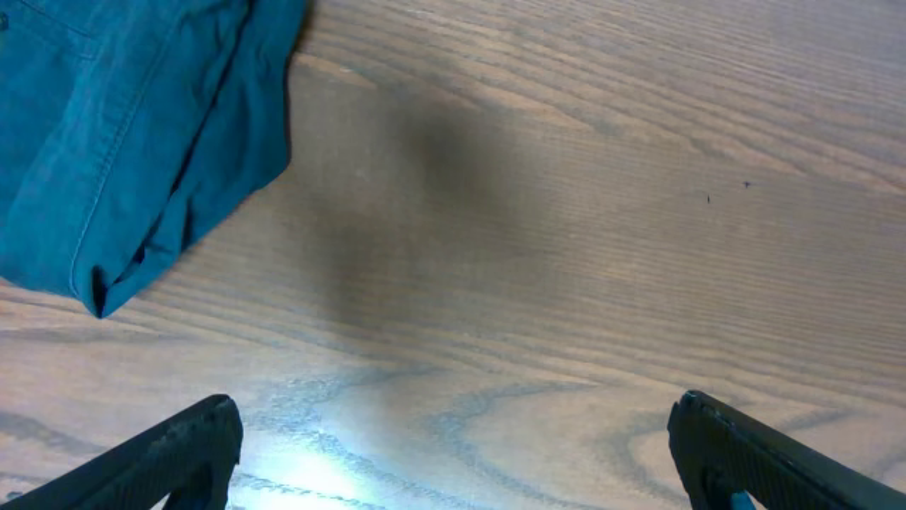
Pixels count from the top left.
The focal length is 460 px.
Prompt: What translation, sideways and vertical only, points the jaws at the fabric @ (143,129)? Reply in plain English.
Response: Needs 158 millimetres left and 28 millimetres up to point at the fabric @ (143,129).

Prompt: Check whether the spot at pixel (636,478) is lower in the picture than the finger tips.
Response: Yes.

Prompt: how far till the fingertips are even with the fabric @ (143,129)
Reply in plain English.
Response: 164 millimetres in the pointing direction.

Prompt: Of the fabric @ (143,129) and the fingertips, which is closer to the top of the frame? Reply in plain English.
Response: The fabric @ (143,129) is closer to the top edge than the fingertips.

